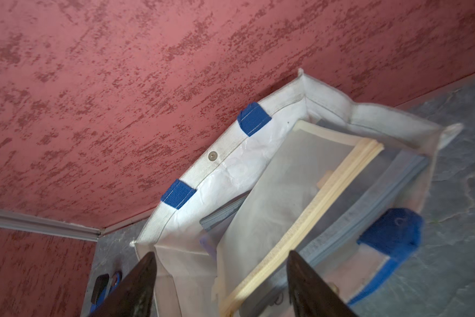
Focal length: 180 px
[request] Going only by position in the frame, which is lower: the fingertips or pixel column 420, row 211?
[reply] the fingertips
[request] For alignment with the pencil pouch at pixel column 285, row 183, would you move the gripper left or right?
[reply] right
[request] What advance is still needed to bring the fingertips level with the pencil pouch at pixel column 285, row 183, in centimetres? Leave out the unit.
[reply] 12.9
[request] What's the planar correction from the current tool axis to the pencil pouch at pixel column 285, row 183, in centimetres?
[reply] right by 8.3; down by 3.9
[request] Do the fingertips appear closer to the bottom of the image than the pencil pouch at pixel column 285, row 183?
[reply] yes
